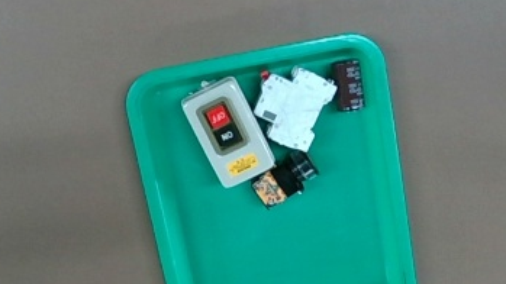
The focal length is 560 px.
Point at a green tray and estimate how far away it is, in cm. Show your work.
Position in the image: (306, 271)
Edge pixels: (152, 224), (402, 178)
Size in pixels = √((402 - 152)² + (224 - 178)²) = 254 px
True size ≈ 26.4 cm
Depth = focal length · true size / size in pixels = 560 · 26.4 / 254 = 58.2 cm
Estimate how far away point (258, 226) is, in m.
0.616
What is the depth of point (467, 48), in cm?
59.1
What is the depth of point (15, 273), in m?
0.618
